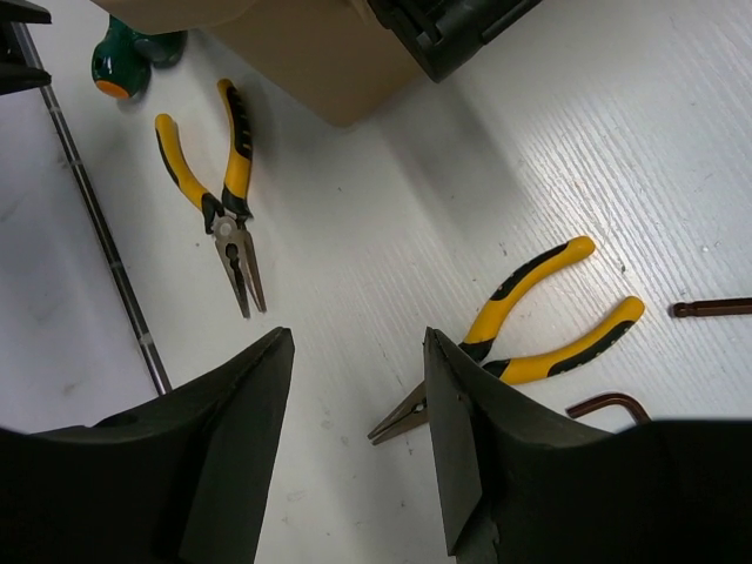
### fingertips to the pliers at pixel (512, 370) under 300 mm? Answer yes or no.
Yes

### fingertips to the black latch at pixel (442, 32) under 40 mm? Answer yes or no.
No

